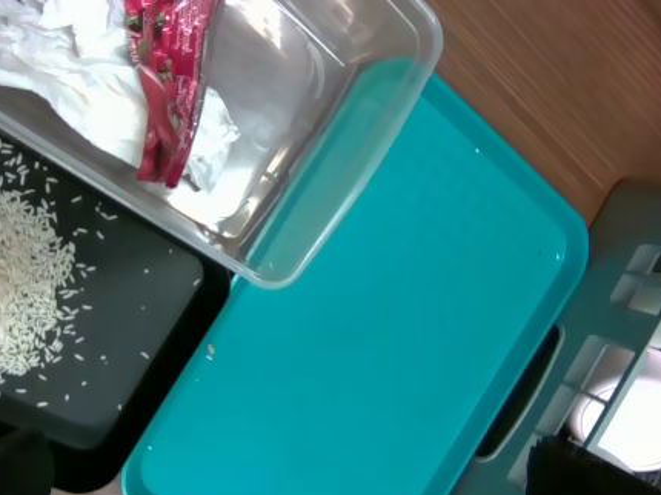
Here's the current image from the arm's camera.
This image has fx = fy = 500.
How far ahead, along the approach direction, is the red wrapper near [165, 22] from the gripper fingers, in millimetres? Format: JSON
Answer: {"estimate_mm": 248}
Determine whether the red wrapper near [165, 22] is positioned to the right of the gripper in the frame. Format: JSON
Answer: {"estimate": false}
